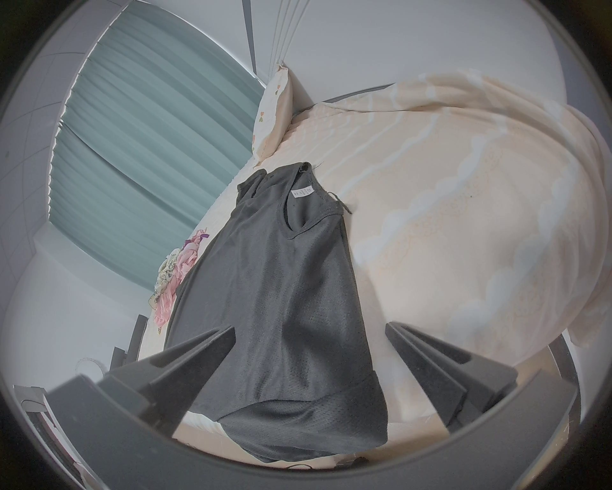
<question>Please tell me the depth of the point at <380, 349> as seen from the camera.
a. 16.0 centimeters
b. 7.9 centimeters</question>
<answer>b</answer>
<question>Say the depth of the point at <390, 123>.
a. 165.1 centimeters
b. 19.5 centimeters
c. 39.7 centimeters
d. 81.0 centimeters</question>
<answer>b</answer>
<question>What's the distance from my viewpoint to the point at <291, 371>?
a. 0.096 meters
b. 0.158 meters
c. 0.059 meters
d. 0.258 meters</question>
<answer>a</answer>
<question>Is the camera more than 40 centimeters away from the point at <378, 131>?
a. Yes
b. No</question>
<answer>b</answer>
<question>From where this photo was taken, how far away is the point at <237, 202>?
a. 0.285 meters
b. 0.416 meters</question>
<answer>b</answer>
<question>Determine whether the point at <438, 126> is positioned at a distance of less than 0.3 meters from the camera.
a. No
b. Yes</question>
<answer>b</answer>
